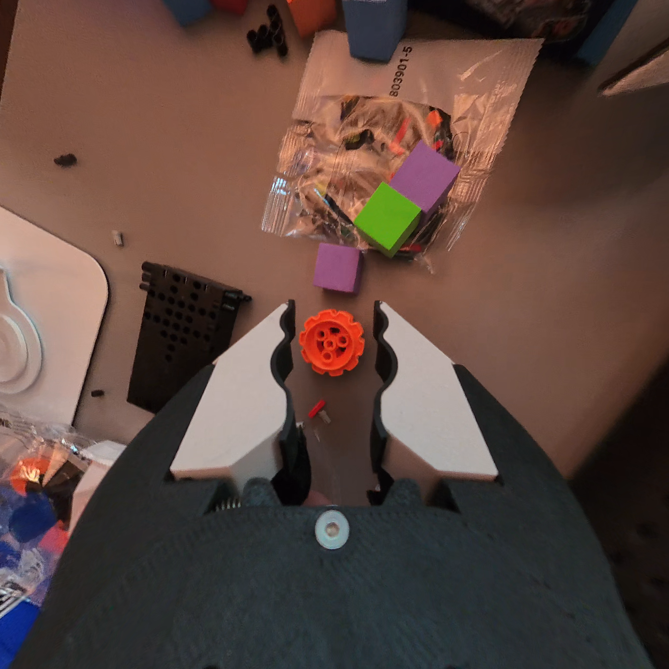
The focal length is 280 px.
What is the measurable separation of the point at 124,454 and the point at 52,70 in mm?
322

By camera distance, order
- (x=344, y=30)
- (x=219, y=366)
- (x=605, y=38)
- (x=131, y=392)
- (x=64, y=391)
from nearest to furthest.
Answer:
(x=219, y=366), (x=605, y=38), (x=344, y=30), (x=131, y=392), (x=64, y=391)

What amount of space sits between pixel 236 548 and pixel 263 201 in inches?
7.81

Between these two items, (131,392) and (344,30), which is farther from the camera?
(131,392)

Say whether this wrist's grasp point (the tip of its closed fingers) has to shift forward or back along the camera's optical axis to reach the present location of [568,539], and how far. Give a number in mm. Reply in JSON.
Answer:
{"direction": "back", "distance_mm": 100}

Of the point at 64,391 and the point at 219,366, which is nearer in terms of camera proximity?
the point at 219,366

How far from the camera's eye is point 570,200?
0.158 meters

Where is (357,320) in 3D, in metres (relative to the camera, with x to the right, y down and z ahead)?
(0.016, -0.010, 0.191)

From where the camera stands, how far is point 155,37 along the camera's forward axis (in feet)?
0.642

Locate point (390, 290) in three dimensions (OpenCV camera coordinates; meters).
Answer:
(0.037, -0.029, 0.185)

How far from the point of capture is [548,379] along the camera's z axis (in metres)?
0.171

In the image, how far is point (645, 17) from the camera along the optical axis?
142 mm

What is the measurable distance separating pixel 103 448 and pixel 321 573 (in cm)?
26.3

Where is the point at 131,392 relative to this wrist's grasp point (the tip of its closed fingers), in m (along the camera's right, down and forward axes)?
(-0.150, 0.059, 0.056)

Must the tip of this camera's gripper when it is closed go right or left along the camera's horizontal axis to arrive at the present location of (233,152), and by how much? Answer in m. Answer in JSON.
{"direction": "left", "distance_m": 0.070}

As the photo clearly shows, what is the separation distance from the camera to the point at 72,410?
24.9 cm

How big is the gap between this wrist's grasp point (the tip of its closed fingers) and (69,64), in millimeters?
282

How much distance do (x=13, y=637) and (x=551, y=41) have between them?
0.565 m

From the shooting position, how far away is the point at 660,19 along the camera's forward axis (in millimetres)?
141

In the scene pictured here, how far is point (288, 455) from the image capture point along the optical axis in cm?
7.4

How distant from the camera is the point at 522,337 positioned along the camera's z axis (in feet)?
0.562

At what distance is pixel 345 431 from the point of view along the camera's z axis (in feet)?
0.666

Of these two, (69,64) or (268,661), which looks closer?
(268,661)

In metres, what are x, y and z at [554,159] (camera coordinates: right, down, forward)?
(0.123, -0.098, 0.157)

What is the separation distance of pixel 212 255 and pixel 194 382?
150 mm

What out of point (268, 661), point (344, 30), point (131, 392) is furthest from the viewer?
point (131, 392)

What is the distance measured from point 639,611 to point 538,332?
0.529 feet
